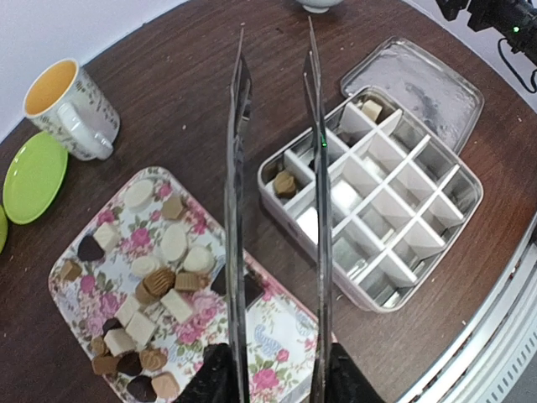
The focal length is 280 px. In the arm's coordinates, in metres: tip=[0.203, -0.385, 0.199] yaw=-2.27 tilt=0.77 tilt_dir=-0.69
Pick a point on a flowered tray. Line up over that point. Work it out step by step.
Flowered tray: at (282, 327)
Spot straight below the gripper: (279, 325)
Error right in the picture ≈ 0.003 m
Error up in the picture ≈ -0.002 m
Picture right, in the arm's axes = (cos(yaw), sin(yaw)) = (cos(-2.27), sin(-2.27)) = (-0.644, -0.765)
Picture up, in the arm's axes = (-sin(yaw), cos(yaw)) = (0.765, -0.644)
Move = error right × picture right + error up × picture up = 0.003 × (-0.644, -0.765) + (-0.002) × (0.765, -0.644) = (-0.003, -0.001) m
Target = tip + move = (0.203, -0.385) + (-0.003, -0.001) = (0.200, -0.386) m
Distance to move = √((-0.003)² + (-0.001)²) = 0.003 m
Lined up already (within 0.02 m)? 0.003 < 0.02, so yes
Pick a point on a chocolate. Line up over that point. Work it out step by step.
Chocolate: at (90, 252)
Spot straight below the gripper: (279, 325)
Error right in the picture ≈ -0.216 m
Error up in the picture ≈ 0.063 m
Picture right, in the arm's axes = (cos(yaw), sin(yaw)) = (cos(-2.27), sin(-2.27)) = (-0.644, -0.765)
Picture up, in the arm's axes = (-sin(yaw), cos(yaw)) = (0.765, -0.644)
Move = error right × picture right + error up × picture up = -0.216 × (-0.644, -0.765) + 0.063 × (0.765, -0.644) = (0.187, 0.125) m
Target = tip + move = (0.203, -0.385) + (0.187, 0.125) = (0.390, -0.260) m
Distance to move = √(0.187² + 0.125²) = 0.225 m
Lined up already (within 0.02 m)? 0.225 ≥ 0.02, so no
